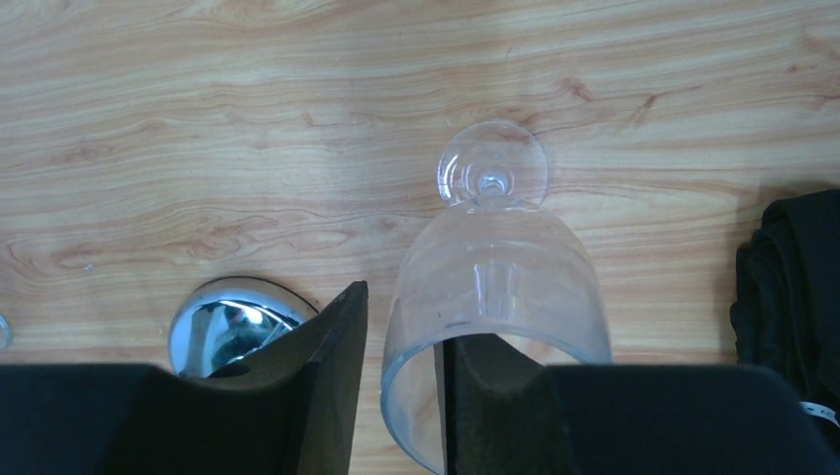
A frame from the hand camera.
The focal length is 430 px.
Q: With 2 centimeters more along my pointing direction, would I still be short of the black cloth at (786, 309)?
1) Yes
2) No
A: 1)
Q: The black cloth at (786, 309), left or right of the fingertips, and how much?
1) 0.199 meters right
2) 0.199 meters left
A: 1)
